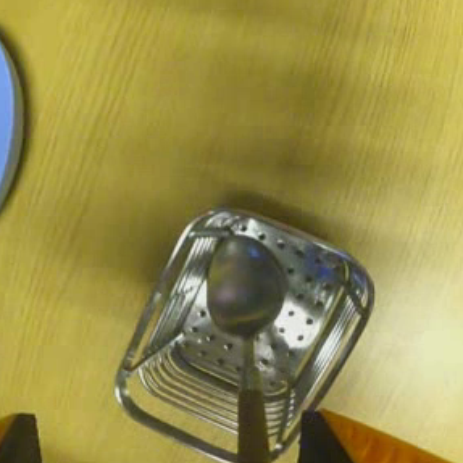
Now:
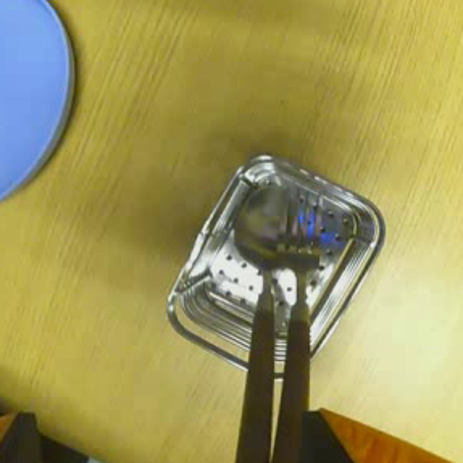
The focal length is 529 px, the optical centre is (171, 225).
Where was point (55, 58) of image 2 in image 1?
[2, 93]
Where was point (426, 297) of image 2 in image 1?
[440, 343]
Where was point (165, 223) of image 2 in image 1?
[135, 271]
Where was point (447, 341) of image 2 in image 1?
out of view
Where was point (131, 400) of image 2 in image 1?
out of view
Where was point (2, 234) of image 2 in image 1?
out of view
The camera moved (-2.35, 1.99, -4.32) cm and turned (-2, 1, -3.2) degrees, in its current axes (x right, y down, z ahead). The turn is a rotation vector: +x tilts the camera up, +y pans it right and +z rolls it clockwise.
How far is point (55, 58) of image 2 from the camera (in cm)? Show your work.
Same point in image 1: (2, 93)
Lens distortion: too large to triangulate
Depth ~ 35.7 cm
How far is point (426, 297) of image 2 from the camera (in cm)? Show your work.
Same point in image 1: (440, 343)
Lens distortion: too large to triangulate
Depth ~ 30.3 cm
